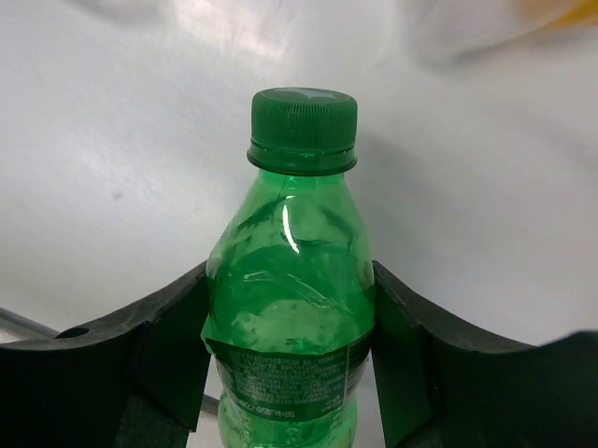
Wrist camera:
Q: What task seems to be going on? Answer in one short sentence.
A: The gripper seems to be picking up or moving a bottle.
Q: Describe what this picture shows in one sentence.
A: A black two-fingered gripper is around a green plastic bottle with a green cap above a pale surface, with blurry objects near the top edge.
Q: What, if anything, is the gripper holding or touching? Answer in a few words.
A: A green plastic bottle
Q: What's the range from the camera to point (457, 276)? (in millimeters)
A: 229
